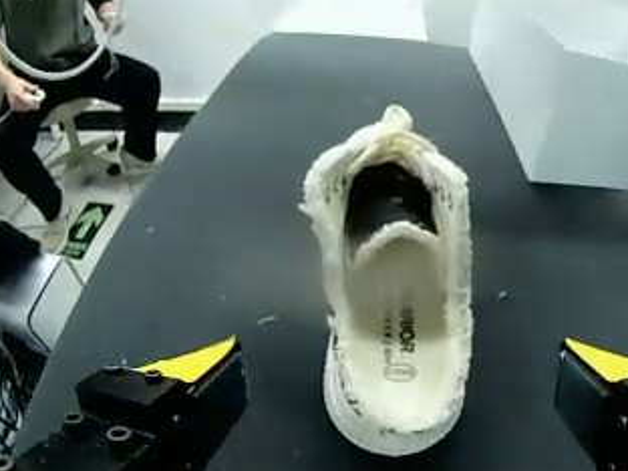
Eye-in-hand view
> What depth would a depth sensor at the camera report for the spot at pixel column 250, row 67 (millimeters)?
583 millimeters.
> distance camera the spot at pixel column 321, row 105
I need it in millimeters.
488 millimeters.
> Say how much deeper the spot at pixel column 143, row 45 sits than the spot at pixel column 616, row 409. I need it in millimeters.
1603 millimeters.
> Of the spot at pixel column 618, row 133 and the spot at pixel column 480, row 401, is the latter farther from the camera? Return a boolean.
False
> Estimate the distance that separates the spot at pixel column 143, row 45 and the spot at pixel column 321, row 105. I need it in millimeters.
1575 millimeters.
